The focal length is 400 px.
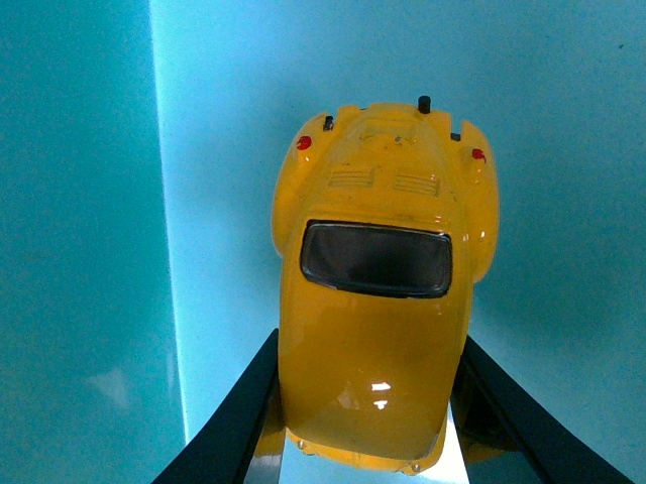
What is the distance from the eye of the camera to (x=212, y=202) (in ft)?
0.497

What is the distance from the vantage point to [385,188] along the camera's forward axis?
7.1 centimetres

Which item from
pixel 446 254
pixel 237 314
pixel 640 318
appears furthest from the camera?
pixel 237 314

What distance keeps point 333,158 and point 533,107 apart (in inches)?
3.28

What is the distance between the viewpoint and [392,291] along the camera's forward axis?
0.229 ft

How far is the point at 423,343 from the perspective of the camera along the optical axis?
7.1cm

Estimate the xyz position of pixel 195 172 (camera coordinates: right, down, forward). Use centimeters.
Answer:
(-4.8, -2.8, 15.2)

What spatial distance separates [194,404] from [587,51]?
18.4 cm

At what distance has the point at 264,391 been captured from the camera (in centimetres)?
7.2

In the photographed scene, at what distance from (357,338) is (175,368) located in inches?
4.39

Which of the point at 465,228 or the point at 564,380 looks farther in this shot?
the point at 564,380

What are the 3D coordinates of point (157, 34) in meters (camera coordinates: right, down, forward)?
(-0.061, -0.079, 0.148)

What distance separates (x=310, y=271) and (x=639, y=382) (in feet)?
0.376

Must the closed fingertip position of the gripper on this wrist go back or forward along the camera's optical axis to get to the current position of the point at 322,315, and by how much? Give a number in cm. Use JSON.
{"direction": "back", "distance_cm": 3.0}

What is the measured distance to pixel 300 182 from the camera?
81 millimetres

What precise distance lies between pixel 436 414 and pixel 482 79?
0.104m

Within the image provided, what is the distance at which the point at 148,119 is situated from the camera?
0.469ft

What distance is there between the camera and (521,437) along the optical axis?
2.56 inches

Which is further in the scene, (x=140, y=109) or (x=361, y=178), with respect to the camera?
(x=140, y=109)

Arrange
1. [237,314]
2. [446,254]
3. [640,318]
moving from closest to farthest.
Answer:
[446,254] < [640,318] < [237,314]

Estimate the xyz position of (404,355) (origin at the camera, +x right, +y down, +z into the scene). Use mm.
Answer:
(14, 19, 71)

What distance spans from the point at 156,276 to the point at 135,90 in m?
0.066

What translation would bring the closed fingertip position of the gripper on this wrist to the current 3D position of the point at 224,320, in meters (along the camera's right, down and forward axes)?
(-0.046, 0.006, 0.052)

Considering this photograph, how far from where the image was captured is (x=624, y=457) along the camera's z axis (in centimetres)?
12.4

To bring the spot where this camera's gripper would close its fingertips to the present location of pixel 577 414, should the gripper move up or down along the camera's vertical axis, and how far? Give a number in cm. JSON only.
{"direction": "down", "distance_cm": 3.1}

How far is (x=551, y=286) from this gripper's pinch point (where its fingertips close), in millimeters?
66

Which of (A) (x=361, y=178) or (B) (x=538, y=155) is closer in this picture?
(A) (x=361, y=178)
